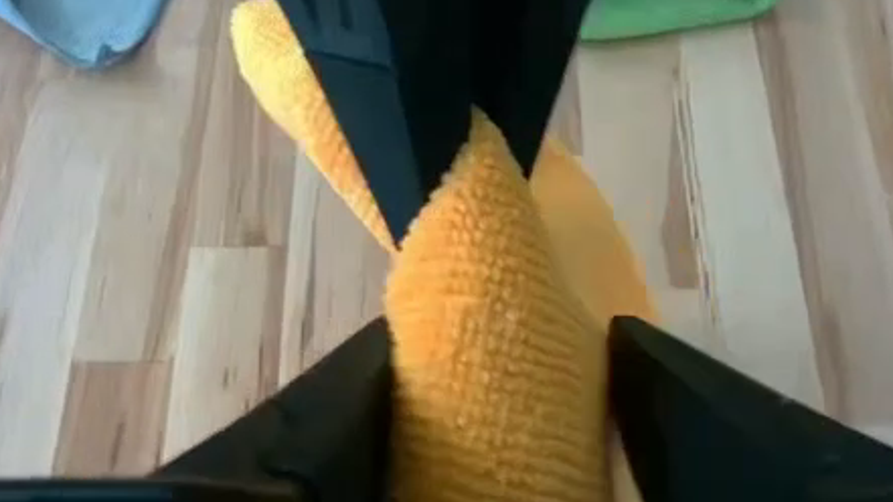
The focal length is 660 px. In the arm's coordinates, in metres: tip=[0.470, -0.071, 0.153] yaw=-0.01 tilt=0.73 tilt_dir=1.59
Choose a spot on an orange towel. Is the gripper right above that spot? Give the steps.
Orange towel: pixel (493, 351)
Going straight down, the gripper lands at: (517, 348)
Error right in the picture ≈ -0.004 m
Error up in the picture ≈ -0.005 m
Picture right, in the arm's axes = (cos(yaw), sin(yaw)) = (cos(-0.01), sin(-0.01)) = (1.000, -0.010)
Picture up, in the arm's axes = (-sin(yaw), cos(yaw)) = (0.010, 1.000)
Move = error right × picture right + error up × picture up = -0.004 × (1.000, -0.010) + (-0.005) × (0.010, 1.000) = (-0.004, -0.005) m
Target = tip + move = (0.470, -0.071) + (-0.004, -0.005) = (0.466, -0.076) m
Distance to move = √((-0.004)² + (-0.005)²) = 0.006 m
Lined up (within 0.02 m)? 0.006 < 0.02, so yes
